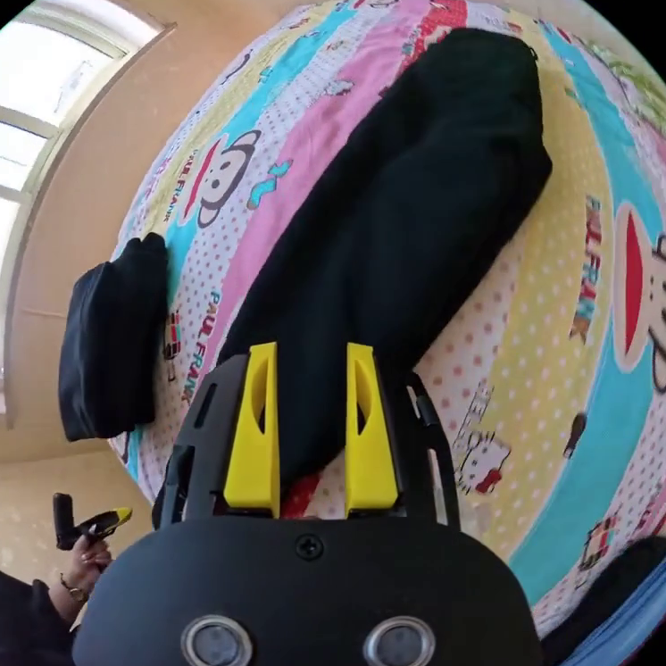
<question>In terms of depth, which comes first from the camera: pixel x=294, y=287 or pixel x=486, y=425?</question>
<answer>pixel x=486, y=425</answer>
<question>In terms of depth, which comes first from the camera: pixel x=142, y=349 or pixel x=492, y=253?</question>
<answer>pixel x=492, y=253</answer>
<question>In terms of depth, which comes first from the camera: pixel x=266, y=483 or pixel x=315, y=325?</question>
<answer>pixel x=266, y=483</answer>
